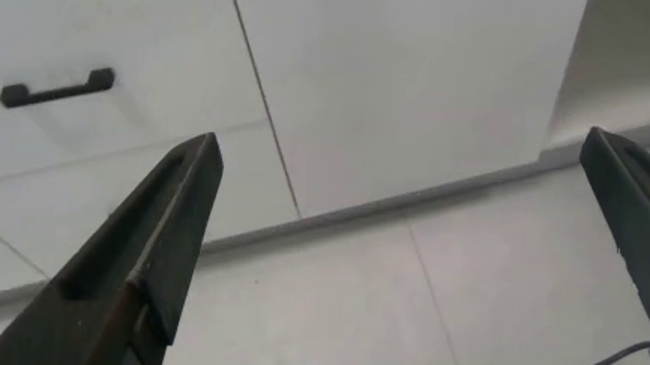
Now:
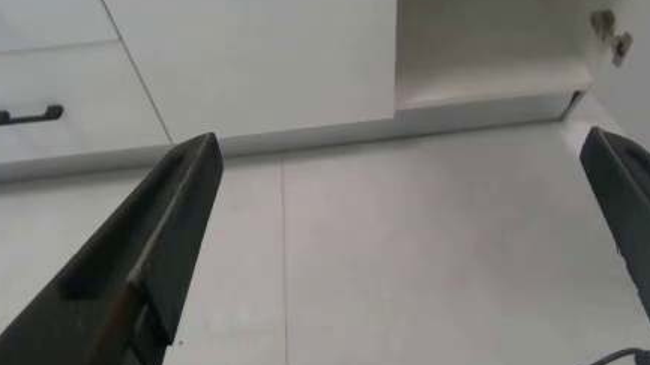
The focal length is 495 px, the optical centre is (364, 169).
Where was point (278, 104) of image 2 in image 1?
[424, 163]
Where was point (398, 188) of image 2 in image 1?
[541, 234]
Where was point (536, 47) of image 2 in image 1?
out of view
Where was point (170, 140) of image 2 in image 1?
[298, 215]
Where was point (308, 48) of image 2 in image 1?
[471, 102]
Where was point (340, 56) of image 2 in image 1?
[500, 105]
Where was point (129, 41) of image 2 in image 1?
[281, 119]
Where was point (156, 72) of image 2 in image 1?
[303, 148]
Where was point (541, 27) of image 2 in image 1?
out of view
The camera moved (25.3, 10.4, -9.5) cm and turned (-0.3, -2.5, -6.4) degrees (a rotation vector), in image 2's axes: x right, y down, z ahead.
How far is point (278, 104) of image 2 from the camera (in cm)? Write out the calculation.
In image 1: (424, 163)
Lens distortion: small
With the camera's turn undone = (424, 163) rotated by (0.3, 2.5, 6.4) degrees = (446, 168)
Disparity in x = 446 − 278 = 168 px
Pixels from centre = 446 − 364 = 82 px
Depth = (focal length × move right − pixels from centre × move ahead) / disparity = (495 × 25.3 − 82 × (-9.5)) / 168 = (12523.5 − (-779)) / 168 = 13302.5 / 168 = 79.2 cm
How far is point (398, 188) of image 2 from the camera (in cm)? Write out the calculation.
In image 1: (541, 234)
Lens distortion: small
With the camera's turn undone = (541, 234) rotated by (0.3, 2.5, 6.4) degrees = (557, 253)
Disparity in x = 557 − 398 = 159 px
Pixels from centre = 557 − 364 = 193 px
Depth = (focal length × move right − pixels from centre × move ahead) / disparity = (495 × 25.3 − 193 × (-9.5)) / 159 = (12523.5 − (-1833.5)) / 159 = 14357 / 159 = 90.3 cm
